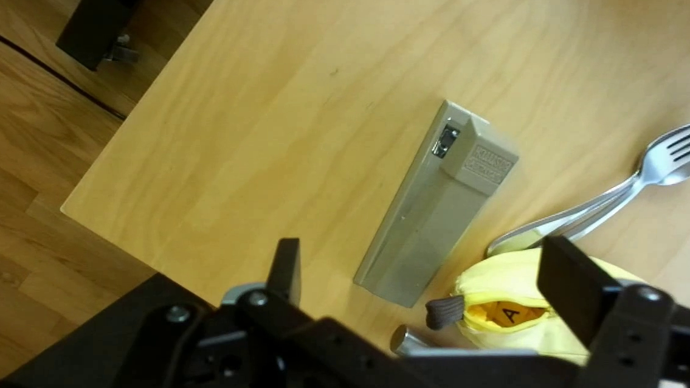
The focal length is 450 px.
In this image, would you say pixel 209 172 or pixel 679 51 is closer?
pixel 209 172

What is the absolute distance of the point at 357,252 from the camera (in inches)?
12.41

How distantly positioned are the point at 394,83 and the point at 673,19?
0.201 metres

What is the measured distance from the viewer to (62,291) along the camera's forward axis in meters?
1.008

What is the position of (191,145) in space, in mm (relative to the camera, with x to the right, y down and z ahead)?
(-96, -30, 278)

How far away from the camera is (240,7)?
0.263 m

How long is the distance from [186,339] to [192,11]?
0.923 meters

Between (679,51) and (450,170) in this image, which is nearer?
(450,170)

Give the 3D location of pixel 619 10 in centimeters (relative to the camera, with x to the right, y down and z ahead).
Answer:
(18.4, -12.3, 30.3)

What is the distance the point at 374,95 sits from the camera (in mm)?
290

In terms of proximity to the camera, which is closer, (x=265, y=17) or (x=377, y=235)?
(x=265, y=17)

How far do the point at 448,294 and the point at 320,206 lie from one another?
4.78 inches

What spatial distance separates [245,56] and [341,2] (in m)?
0.067

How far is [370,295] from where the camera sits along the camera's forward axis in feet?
1.067

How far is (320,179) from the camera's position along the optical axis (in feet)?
0.977

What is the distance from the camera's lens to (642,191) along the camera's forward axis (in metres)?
0.342

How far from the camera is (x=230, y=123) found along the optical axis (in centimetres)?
27.9

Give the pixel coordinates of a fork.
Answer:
[656, 167]
